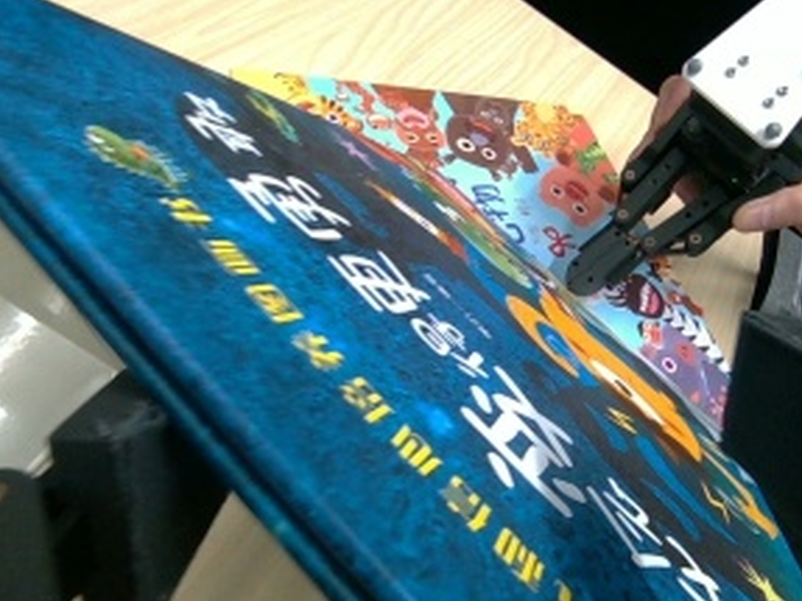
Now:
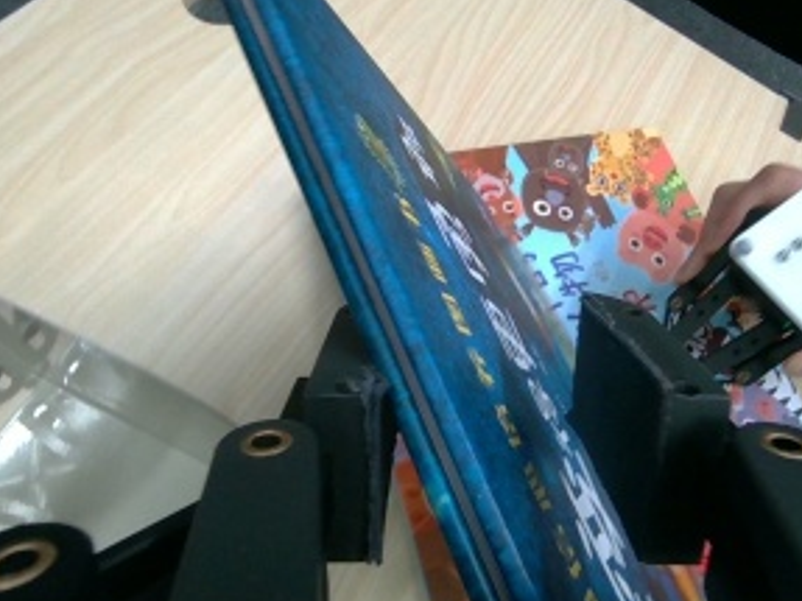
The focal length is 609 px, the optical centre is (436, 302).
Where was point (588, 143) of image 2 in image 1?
[514, 106]
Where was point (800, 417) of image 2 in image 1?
[720, 367]
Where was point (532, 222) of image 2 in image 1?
[454, 154]
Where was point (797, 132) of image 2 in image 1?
hidden
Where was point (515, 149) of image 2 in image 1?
[443, 95]
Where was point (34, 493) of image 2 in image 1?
out of view
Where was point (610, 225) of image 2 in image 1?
[533, 171]
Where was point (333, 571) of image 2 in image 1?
hidden
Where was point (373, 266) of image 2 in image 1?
moved
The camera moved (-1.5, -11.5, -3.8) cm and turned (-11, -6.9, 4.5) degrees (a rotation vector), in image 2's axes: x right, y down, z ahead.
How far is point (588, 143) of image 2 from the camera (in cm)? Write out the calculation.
Same point in image 1: (514, 106)
Lens distortion: small
Without the rotation = (514, 106) rotated by (11, 6.9, -4.5) degrees = (578, -49)
Shift in y = -49 - 143 = -192 px
Pixels from centre = -49 - 302 = -351 px
Depth = (focal length × move down - pixels from centre × move ahead) / shift = (609 × (-11.5) - (-351) × (-3.8)) / (-192) = (-7003.5 - 1333.8) / (-192) = -8337.3 / (-192) = 43.4 cm
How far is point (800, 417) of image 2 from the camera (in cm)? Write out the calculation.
Same point in image 1: (720, 367)
Lens distortion: small
Without the rotation = (720, 367) rotated by (11, 6.9, -4.5) degrees = (816, 223)
Shift in y = 223 - 417 = -194 px
Pixels from centre = 223 - 302 = -79 px
Depth = (focal length × move down - pixels from centre × move ahead) / shift = (609 × (-11.5) - (-79) × (-3.8)) / (-194) = (-7003.5 - 300.2) / (-194) = -7303.7 / (-194) = 37.6 cm
